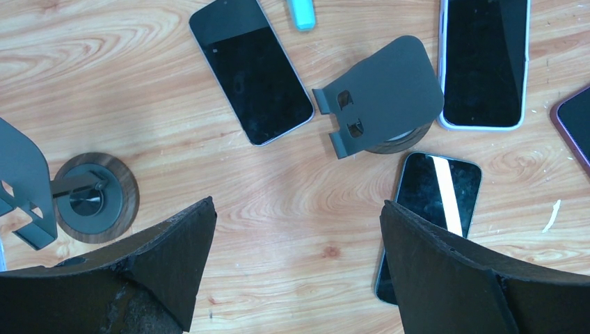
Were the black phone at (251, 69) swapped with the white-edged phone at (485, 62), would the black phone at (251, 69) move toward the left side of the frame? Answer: no
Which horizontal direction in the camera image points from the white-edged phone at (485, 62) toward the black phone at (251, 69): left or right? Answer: left
